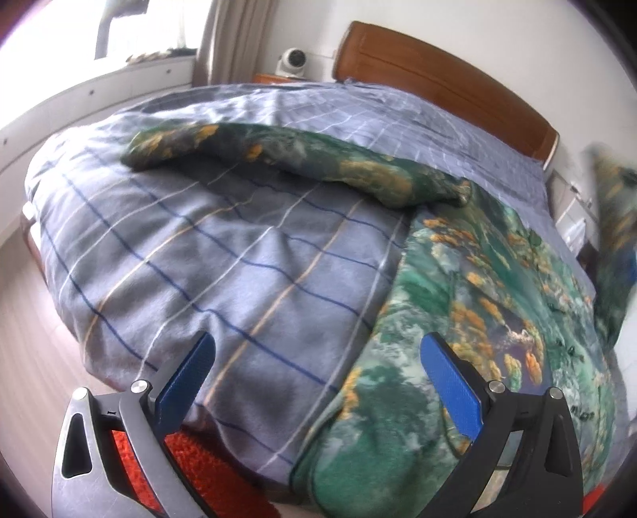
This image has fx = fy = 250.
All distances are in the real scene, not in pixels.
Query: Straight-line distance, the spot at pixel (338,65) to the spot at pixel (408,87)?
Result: Measured in 3D, the distance from the spot at pixel (338,65) to the spot at pixel (408,87) is 543 millimeters.
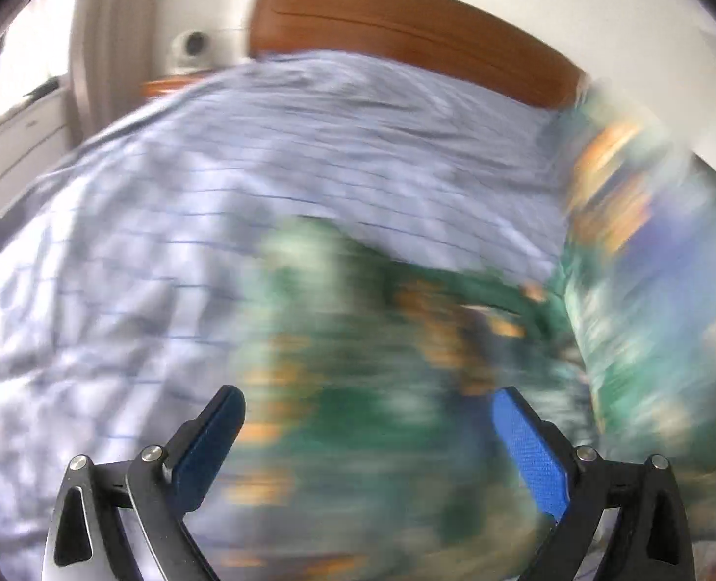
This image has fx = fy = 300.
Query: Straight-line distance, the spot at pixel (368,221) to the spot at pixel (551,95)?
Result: Measured in 3D, the distance from the spot at pixel (368,221) to the spot at pixel (551,95) is 1647 millimeters.
